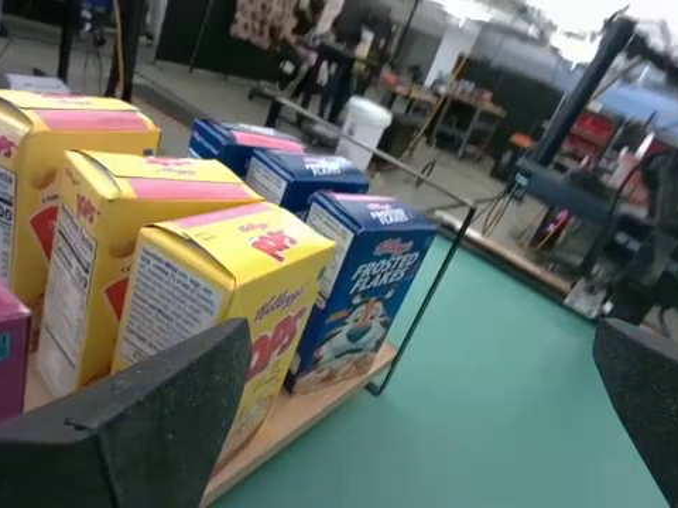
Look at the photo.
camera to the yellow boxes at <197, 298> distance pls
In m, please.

0.157

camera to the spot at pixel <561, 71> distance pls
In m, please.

4.578

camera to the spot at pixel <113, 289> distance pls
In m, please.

0.196

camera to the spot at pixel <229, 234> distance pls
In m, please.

0.172

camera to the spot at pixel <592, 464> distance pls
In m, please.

0.387

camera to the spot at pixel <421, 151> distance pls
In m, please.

5.316

